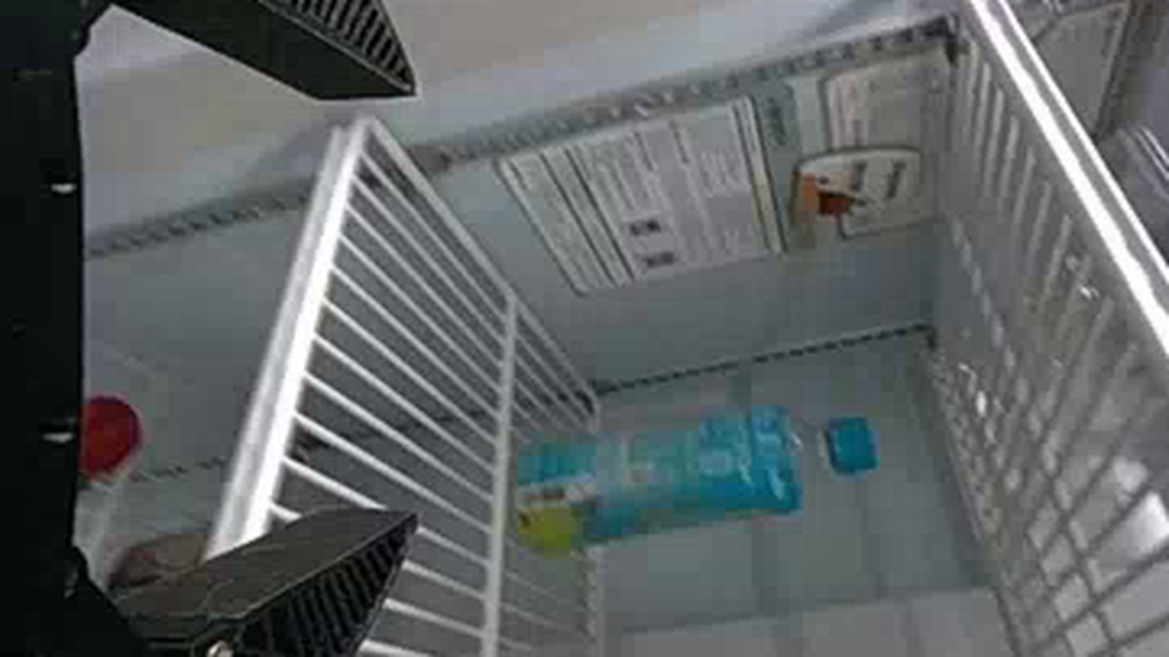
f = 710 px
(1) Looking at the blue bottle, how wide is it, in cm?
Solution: approx. 5.2 centimetres
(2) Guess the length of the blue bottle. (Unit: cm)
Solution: approx. 15.9 centimetres
